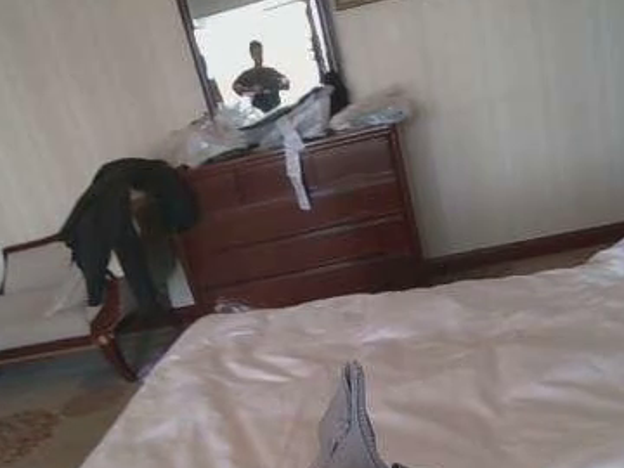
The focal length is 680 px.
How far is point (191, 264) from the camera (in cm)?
335.9
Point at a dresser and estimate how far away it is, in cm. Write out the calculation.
Position in the image: (259, 250)
Endpoints: (177, 248), (410, 203)
Span in pixels = √((410 − 177)² + (248 − 203)²) = 237 px
Real span ≈ 115.6 cm
Depth = focal length × real span ÷ span in pixels = 680 × 115.6 ÷ 237 = 331.7 cm
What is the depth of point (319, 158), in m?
3.075
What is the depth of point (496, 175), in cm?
352.0
